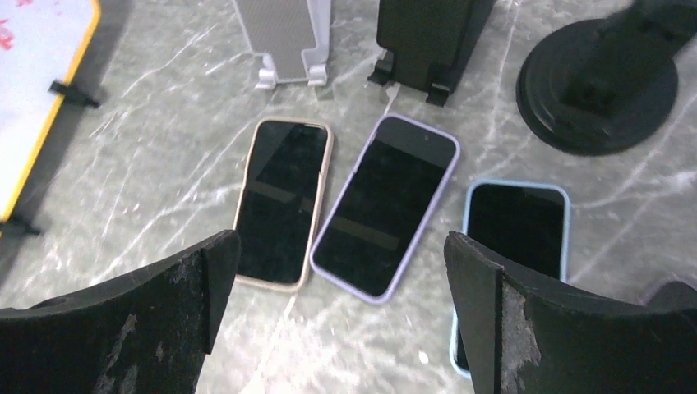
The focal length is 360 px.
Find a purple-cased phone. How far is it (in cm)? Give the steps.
Position in the image: (376, 300)
Edge pixels: (343, 288), (424, 124)
Apparent span = √((424 - 343)² + (288 - 124)²) = 183 px
Actual span ≈ 15.2 cm
Distance = focal length · actual span / apparent span = 360 · 15.2 / 183 = 29.9 cm
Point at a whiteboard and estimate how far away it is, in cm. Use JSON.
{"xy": [47, 26], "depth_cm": 35.6}
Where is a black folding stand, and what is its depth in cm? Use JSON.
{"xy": [429, 29], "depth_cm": 26.0}
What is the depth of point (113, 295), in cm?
7.9
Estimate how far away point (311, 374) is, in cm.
29.6
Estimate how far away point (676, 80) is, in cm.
26.5
